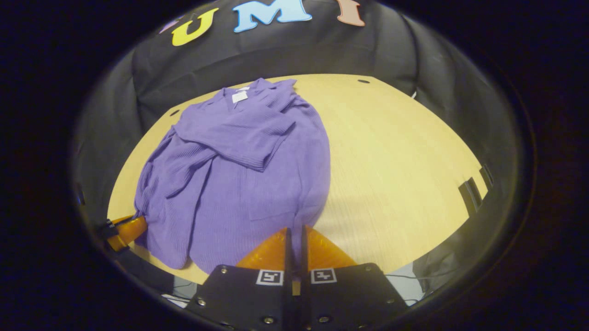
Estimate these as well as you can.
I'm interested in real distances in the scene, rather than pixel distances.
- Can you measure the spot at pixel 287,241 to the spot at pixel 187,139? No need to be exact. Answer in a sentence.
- The distance separating the spot at pixel 287,241 and the spot at pixel 187,139 is roughly 27 centimeters.
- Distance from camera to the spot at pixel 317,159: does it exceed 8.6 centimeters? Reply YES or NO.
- YES
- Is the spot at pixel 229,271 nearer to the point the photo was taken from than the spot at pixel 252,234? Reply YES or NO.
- YES
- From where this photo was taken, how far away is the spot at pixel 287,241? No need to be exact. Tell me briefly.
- The spot at pixel 287,241 sits 11 centimeters from the camera.
